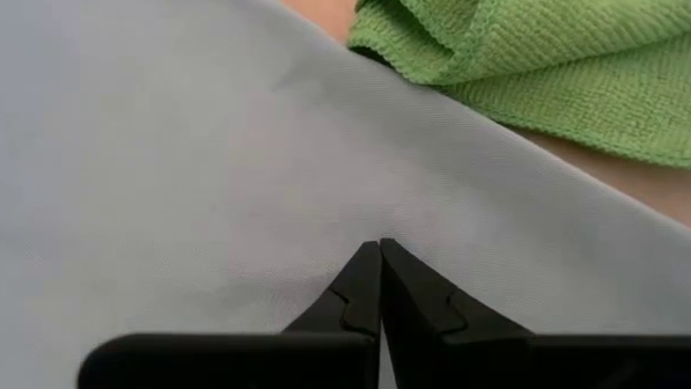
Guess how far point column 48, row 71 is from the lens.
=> Somewhere near 0.133 metres.
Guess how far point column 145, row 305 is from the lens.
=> Somewhere near 0.120 metres.
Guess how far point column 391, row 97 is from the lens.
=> Somewhere near 0.126 metres.
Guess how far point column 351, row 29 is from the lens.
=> Somewhere near 0.130 metres.
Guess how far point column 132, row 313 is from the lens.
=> Somewhere near 0.119 metres.
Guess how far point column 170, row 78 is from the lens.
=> Somewhere near 0.135 metres.
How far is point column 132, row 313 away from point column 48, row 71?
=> Roughly 0.093 metres.
